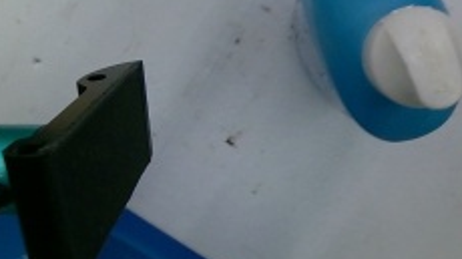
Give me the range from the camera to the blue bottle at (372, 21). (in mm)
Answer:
153
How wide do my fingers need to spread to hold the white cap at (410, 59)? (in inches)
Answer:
1.1
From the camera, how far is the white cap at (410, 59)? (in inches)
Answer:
5.2
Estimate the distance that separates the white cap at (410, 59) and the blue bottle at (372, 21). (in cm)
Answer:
2.7
